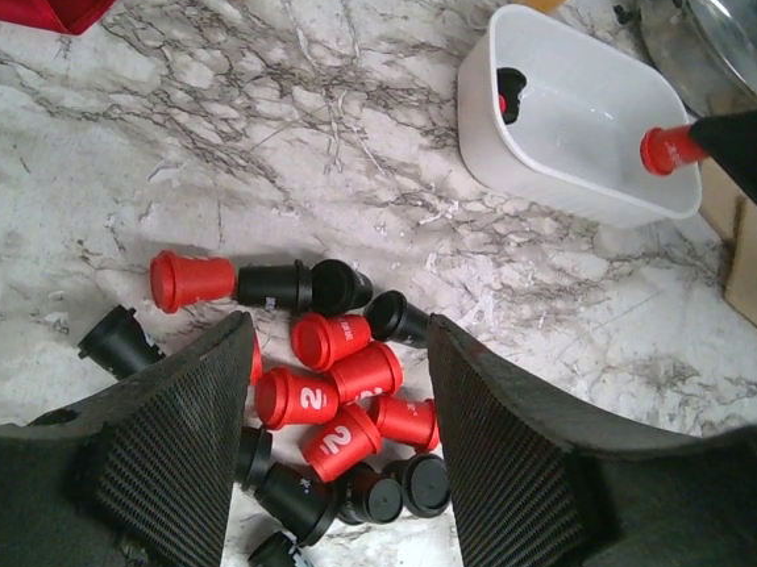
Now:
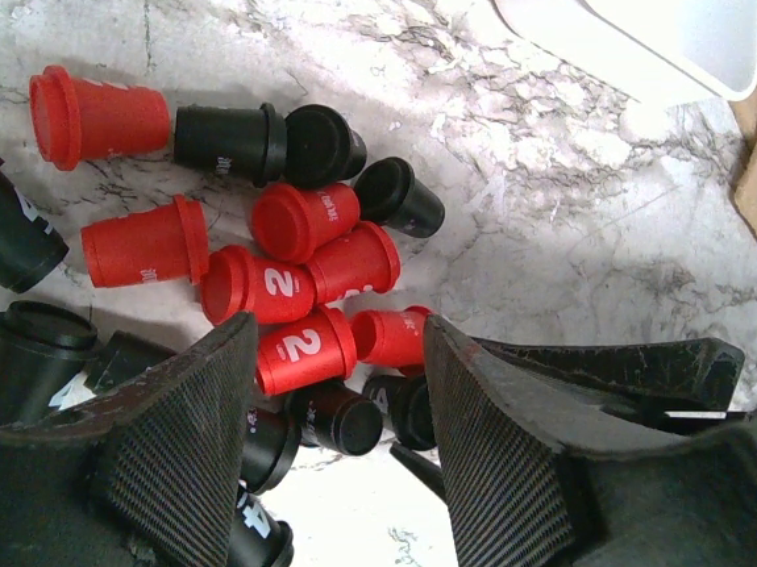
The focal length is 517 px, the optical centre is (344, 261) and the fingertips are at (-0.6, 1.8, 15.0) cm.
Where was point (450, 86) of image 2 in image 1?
[438, 231]
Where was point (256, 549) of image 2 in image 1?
out of view
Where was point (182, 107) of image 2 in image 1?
[242, 267]
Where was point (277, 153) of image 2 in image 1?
[305, 292]
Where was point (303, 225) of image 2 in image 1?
[326, 342]
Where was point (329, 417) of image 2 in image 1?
[361, 492]
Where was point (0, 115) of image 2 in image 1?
[131, 282]
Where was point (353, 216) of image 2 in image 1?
[365, 336]
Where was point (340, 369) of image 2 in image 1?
[368, 449]
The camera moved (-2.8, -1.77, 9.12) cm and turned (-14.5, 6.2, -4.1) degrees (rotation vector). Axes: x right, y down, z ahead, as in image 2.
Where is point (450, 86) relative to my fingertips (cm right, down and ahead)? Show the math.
In image 1: (438, 231)
Lens distortion: small
Corrected for the turn = (438, 231) rotated by (14.5, -6.2, 4.1) degrees = (391, 101)
Shift in x = 391 - 450 = -59 px
Pixels from centre = 391 - 344 = 47 px
Depth = (focal length * move right - pixels from centre * move ahead) / shift = (517 * (-2.8) - 47 * 9.12) / (-59) = (-1447.6 - 428.64) / (-59) = -1876.24 / (-59) = 31.8 cm
Right of the camera = (x - centre x) * depth / focal length = (450 - 344) * 31.8 / 517 = 6.5 cm
Down from the camera = (y - centre y) * depth / focal length = (86 - 261) * 31.8 / 517 = -10.8 cm
From the fingertips = (right, down, depth) - fingertips = (6.5, -10.8, 31.8) - (-0.6, 1.8, 15.0) = (7.1, -12.6, 16.8) cm
Would the fingertips close on that exact spot? no
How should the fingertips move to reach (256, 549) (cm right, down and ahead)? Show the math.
In image 1: out of view, so can't triangulate
Depth by eye ≈ 20.3 cm
Right of the camera = (x - centre x) * depth / focal length = (256 - 344) * 20.3 / 517 = -3.5 cm
Down from the camera = (y - centre y) * depth / focal length = (549 - 261) * 20.3 / 517 = 11.3 cm
From the fingertips = (right, down, depth) - fingertips = (-3.5, 11.3, 20.3) - (-0.6, 1.8, 15.0) = (-2.9, 9.5, 5.3) cm
Would the fingertips close on that exact spot? no
